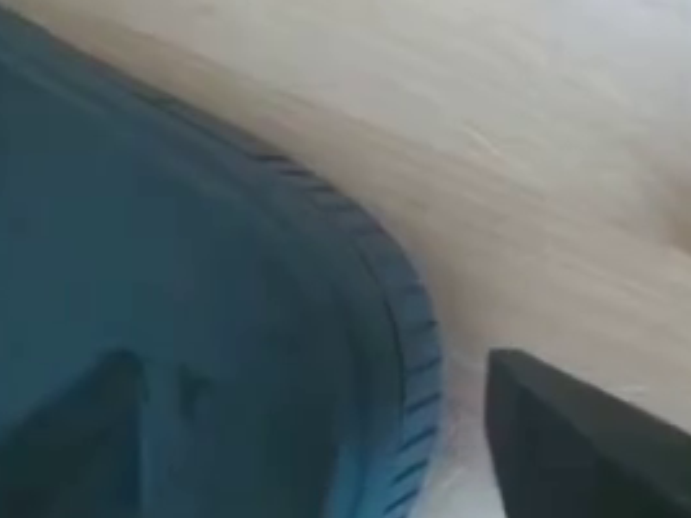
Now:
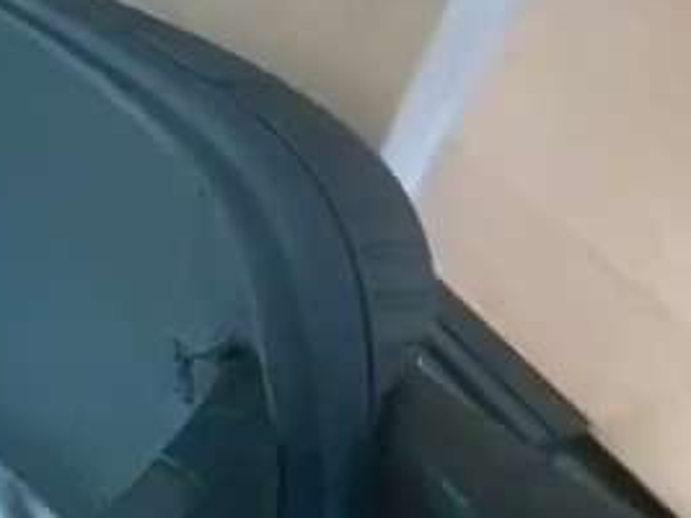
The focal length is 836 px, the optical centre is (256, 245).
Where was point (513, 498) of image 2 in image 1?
on the gripper
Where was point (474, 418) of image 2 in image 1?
on the gripper
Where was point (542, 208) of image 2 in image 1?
out of view
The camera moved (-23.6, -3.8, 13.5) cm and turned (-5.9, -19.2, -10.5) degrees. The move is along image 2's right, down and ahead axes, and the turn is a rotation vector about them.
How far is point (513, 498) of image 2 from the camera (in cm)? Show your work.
Same point in image 1: it moves with the camera, so can't triangulate
Depth by eye: about 6.6 cm
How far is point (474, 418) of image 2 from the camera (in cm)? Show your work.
Same point in image 1: it moves with the camera, so can't triangulate
Depth by eye: about 8.2 cm
